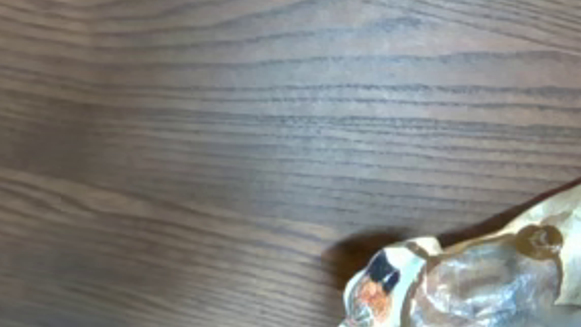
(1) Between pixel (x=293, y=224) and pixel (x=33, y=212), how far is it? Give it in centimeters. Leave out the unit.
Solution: 13.6
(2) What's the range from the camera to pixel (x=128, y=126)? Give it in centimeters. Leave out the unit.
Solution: 33.8
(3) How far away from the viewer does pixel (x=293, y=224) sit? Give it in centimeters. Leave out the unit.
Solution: 35.3
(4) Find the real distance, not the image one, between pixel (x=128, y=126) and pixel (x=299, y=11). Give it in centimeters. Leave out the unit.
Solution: 10.7
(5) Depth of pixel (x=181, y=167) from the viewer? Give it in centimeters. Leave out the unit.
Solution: 34.3
